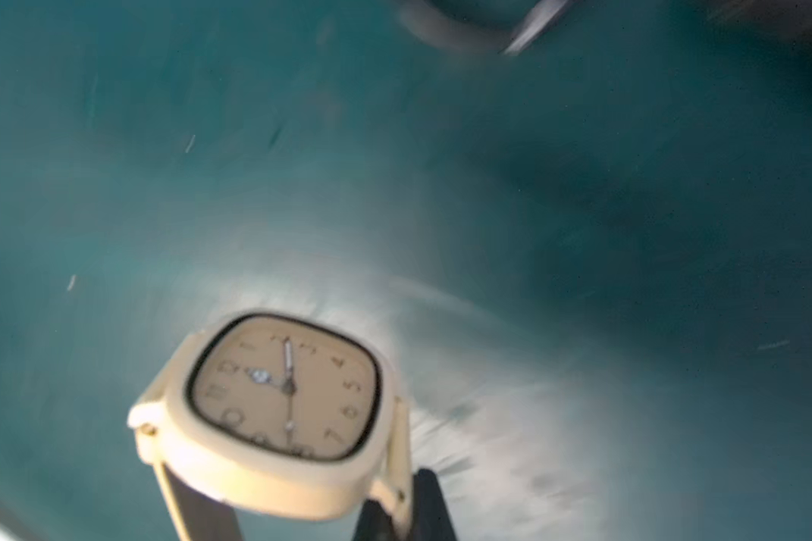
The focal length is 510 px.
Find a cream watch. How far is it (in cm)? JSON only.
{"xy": [270, 419], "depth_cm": 7.7}
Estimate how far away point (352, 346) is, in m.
0.093
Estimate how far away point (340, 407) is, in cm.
8.2
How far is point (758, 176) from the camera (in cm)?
15.3
